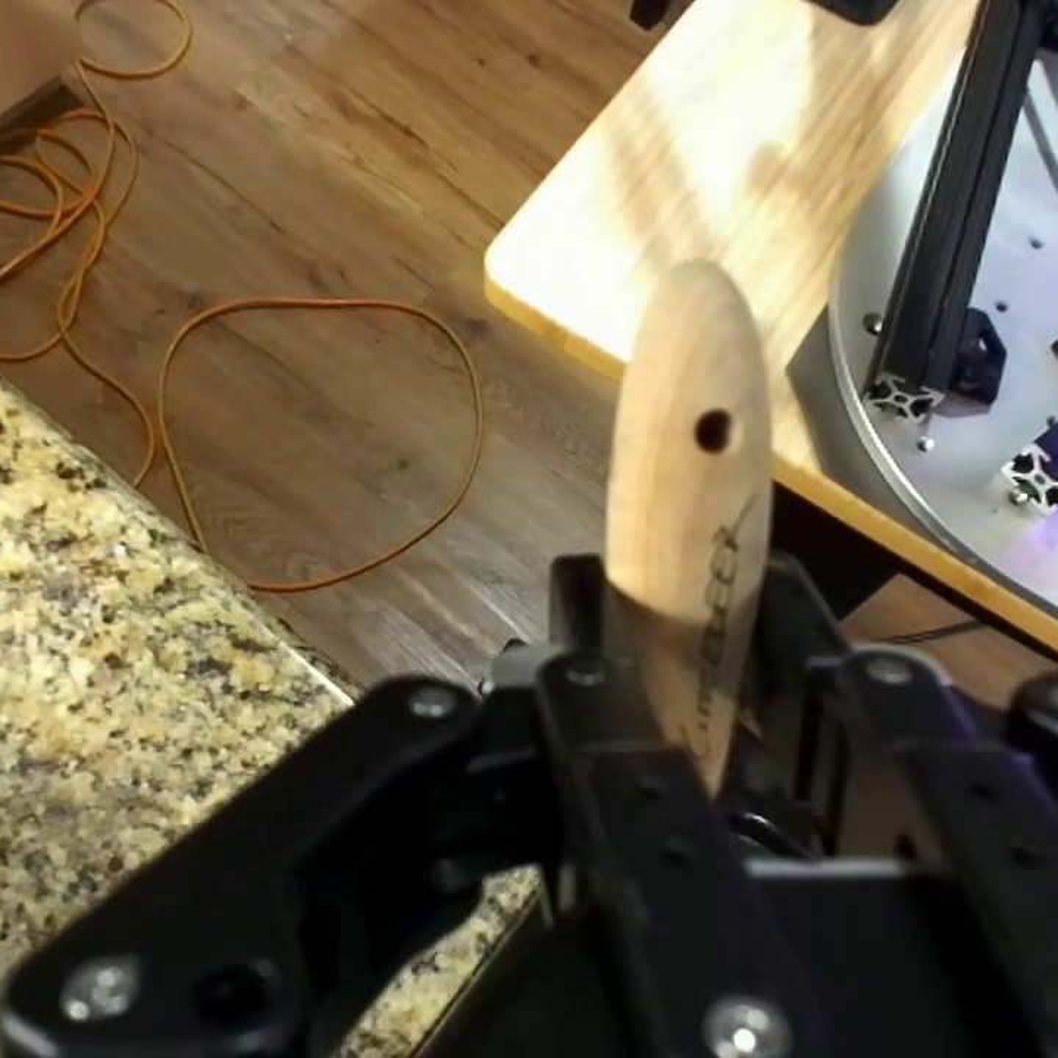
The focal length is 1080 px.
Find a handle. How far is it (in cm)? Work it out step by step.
Location: (688, 487)
Endpoints: (607, 517), (767, 530)
Size in the image = √((767 − 607)² + (530 − 517)²) = 161 px
Actual size ≈ 2.2 cm
Depth = focal length × actual size / size in the image = 1080 × 2.2 / 161 = 14.8 cm
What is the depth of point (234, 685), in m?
0.410
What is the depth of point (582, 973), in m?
0.085
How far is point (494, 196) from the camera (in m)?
1.576
